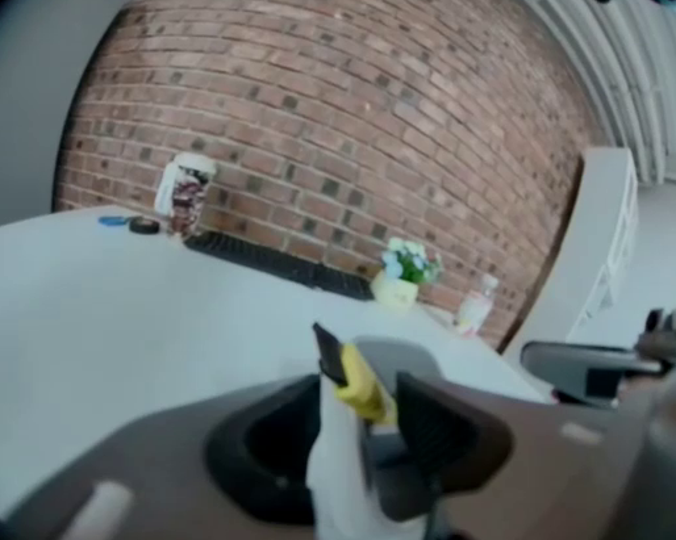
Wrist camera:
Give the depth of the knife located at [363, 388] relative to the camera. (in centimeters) Depth: 7.7 centimeters.
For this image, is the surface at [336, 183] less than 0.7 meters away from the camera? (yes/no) yes
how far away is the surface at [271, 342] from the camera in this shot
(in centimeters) Maybe 22.3 centimeters.
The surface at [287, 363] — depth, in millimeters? Approximately 202 millimeters.
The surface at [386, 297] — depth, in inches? I'd estimate 18.3 inches.
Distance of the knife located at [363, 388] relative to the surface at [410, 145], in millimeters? Roughly 604 millimeters.
